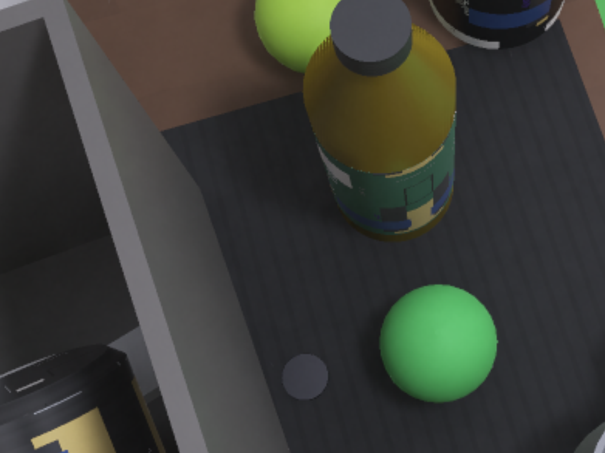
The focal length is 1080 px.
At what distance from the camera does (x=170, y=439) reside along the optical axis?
0.550m

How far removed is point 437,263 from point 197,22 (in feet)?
0.634

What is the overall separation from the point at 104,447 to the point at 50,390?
30mm

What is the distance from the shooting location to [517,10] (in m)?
0.539

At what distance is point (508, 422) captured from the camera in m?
0.534

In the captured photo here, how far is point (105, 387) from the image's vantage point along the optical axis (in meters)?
0.430

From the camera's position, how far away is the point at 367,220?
0.535 metres

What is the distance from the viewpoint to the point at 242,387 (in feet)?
1.502

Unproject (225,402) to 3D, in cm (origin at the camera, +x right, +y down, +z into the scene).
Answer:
(-2.7, 6.3, 39.7)

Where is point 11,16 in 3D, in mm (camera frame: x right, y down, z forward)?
(-97, -71, 377)

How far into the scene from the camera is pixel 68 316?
0.574 metres

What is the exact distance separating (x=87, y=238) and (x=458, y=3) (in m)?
0.227

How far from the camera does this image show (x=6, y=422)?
1.351 feet

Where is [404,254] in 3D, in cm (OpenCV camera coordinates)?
(5.3, 1.5, 56.4)

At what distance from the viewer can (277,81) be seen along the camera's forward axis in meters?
0.601
